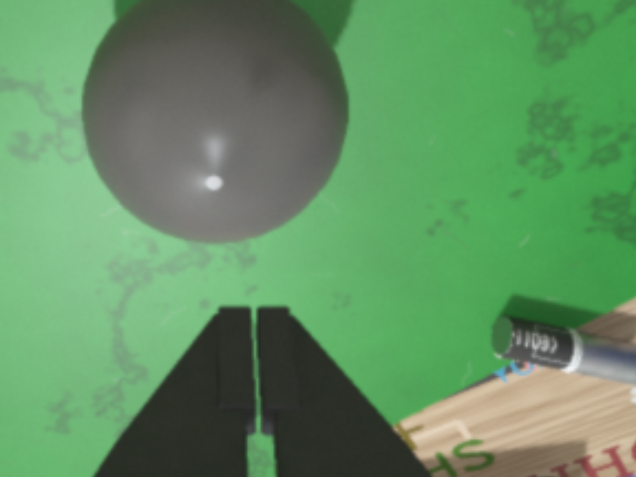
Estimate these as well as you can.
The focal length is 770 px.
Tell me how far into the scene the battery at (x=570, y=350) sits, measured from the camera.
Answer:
27.3 centimeters
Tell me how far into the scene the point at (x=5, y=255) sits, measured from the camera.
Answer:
24.2 centimeters
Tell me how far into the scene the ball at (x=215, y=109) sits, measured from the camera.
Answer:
15.2 centimeters
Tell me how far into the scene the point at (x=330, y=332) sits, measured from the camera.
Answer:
27.6 centimeters
